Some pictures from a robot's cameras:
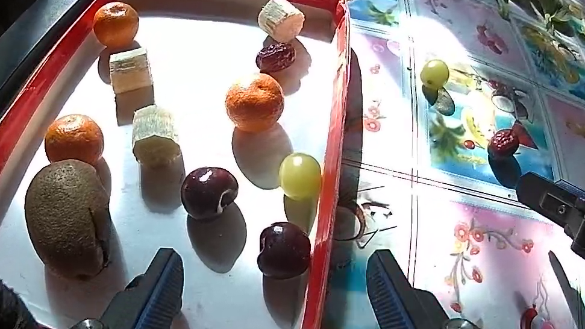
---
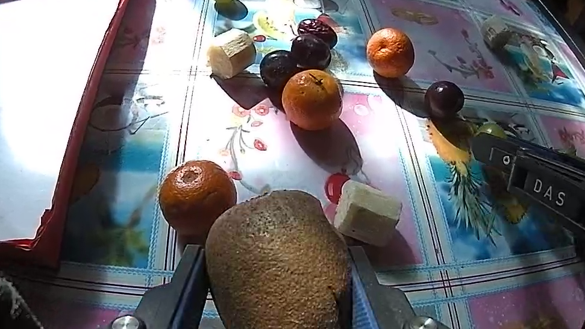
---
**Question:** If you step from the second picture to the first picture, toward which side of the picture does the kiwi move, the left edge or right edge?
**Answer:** left edge

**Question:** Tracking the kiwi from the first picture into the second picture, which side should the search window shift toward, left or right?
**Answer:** right

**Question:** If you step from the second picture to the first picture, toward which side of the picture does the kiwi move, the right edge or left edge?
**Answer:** left edge

